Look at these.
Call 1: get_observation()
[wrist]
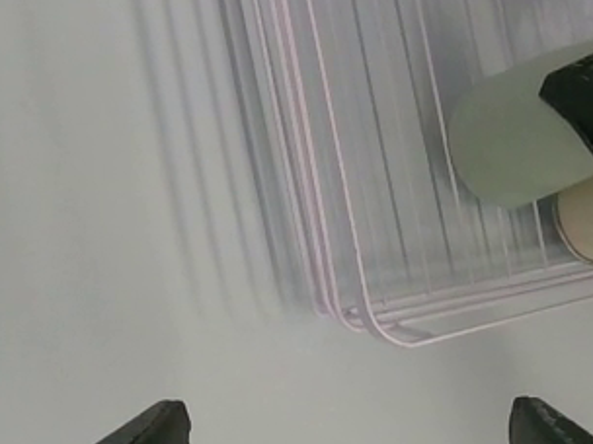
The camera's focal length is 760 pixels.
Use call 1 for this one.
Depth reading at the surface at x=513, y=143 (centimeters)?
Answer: 41.6 cm
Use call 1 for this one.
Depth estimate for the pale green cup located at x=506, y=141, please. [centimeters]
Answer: 41.9 cm
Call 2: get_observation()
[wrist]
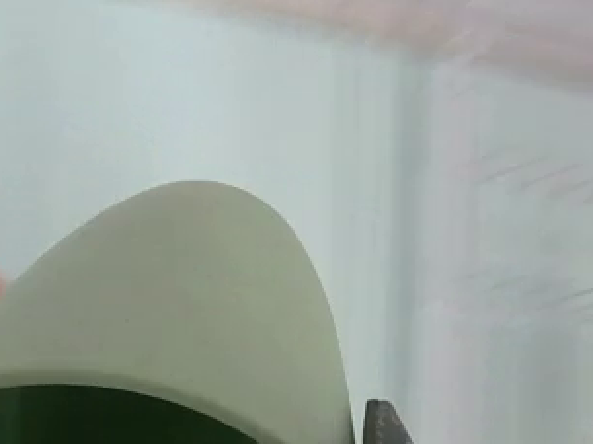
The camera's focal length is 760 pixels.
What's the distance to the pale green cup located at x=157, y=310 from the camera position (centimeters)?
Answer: 10.8 cm
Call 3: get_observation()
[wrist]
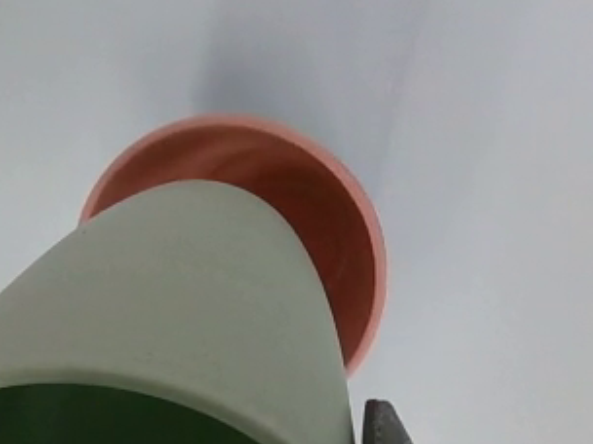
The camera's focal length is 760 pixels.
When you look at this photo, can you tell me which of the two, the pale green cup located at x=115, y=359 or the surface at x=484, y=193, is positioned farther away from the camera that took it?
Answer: the surface at x=484, y=193
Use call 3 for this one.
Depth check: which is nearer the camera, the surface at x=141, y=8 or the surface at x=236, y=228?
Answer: the surface at x=236, y=228
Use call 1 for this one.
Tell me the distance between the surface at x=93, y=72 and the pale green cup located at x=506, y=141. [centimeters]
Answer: 21.8 cm
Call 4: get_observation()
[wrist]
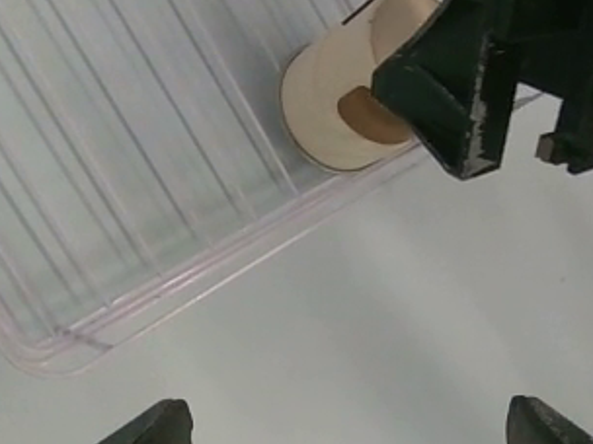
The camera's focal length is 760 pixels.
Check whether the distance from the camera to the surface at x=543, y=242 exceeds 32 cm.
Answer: yes
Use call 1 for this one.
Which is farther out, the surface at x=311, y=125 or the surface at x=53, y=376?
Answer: the surface at x=311, y=125
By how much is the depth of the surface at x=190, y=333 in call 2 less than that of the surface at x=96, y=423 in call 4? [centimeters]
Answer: 26.5 cm
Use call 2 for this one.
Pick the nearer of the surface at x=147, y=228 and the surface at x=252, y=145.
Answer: the surface at x=147, y=228
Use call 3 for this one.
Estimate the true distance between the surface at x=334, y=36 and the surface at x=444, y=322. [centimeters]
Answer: 14.1 cm
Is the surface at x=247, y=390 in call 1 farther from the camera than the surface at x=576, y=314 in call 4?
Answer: no
